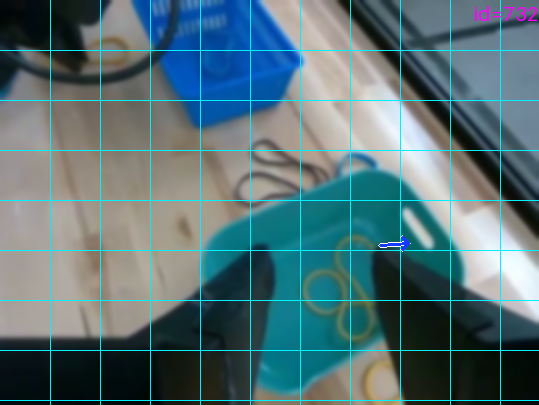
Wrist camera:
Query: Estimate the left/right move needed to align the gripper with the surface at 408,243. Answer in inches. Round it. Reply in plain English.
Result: Roughly 3 inches right for the surface at 408,243.
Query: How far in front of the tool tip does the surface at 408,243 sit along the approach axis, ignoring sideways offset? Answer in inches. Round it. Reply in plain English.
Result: Approx. 6 inches.
